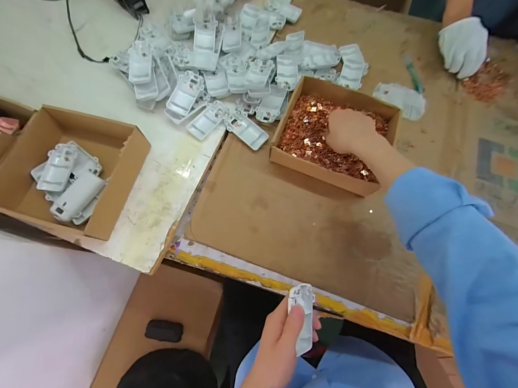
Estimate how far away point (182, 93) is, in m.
0.52
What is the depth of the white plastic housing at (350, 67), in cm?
57.8
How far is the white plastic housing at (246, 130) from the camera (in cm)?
52.7
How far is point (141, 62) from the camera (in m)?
0.51
